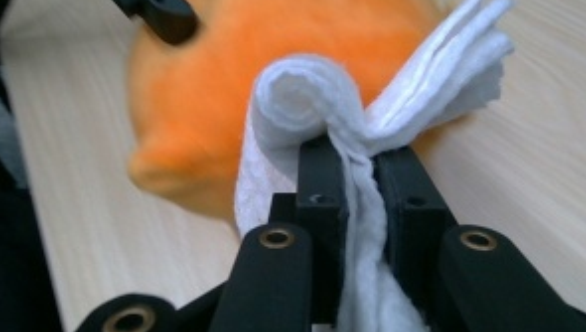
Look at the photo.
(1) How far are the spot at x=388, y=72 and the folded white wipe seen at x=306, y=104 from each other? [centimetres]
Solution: roughly 3.1 cm
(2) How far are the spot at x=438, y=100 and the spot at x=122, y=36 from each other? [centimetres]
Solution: roughly 27.1 cm
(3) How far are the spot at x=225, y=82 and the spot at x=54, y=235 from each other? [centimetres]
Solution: roughly 14.3 cm
